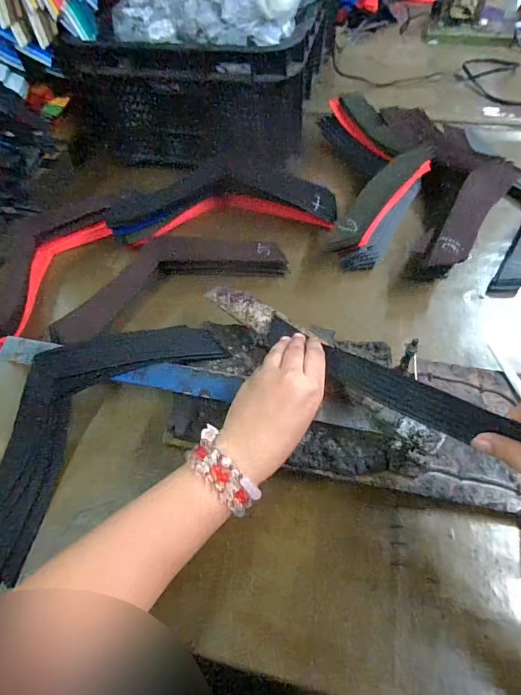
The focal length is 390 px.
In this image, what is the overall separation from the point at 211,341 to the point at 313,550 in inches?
9.42

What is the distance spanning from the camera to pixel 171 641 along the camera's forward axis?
322 millimetres

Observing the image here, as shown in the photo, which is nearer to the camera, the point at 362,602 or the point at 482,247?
the point at 362,602

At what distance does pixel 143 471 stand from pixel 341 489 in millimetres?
213

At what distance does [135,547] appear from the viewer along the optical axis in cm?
28.1

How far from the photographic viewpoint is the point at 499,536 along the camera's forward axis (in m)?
0.365

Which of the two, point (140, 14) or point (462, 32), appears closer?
point (140, 14)

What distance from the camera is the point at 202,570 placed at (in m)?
0.361

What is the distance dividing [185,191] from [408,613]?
0.601m

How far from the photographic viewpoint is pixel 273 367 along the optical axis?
335mm

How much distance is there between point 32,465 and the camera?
41.1cm

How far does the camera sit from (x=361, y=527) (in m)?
0.380

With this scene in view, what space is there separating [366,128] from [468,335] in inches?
15.12

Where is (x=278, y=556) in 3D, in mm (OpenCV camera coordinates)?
(17, 199, 374)

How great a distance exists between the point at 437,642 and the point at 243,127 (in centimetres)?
64.4

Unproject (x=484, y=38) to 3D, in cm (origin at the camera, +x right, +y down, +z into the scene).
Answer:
(48.3, -66.7, 84.5)

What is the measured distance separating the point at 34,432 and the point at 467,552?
44.8 cm

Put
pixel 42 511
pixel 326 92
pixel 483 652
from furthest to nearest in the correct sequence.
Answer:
1. pixel 326 92
2. pixel 42 511
3. pixel 483 652

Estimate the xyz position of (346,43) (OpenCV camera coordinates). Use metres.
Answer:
(0.200, -0.704, 0.906)

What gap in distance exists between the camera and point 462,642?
0.330 meters

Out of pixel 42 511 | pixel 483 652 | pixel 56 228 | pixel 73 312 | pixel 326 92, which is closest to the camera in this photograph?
pixel 483 652

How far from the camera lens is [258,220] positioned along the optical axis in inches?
23.92

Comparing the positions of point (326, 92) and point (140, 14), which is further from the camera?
point (326, 92)
